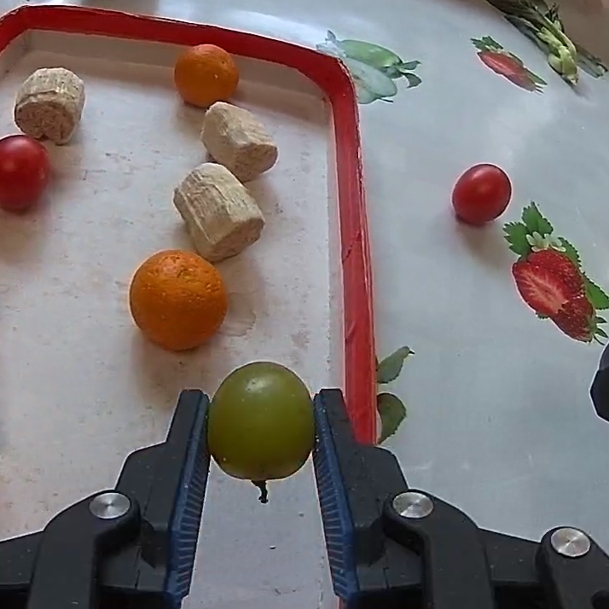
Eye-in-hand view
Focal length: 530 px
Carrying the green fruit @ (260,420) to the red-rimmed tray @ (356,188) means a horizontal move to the right in the frame.
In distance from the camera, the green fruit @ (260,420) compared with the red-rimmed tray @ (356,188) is closer.
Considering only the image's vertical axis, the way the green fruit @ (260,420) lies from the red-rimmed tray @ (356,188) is down.
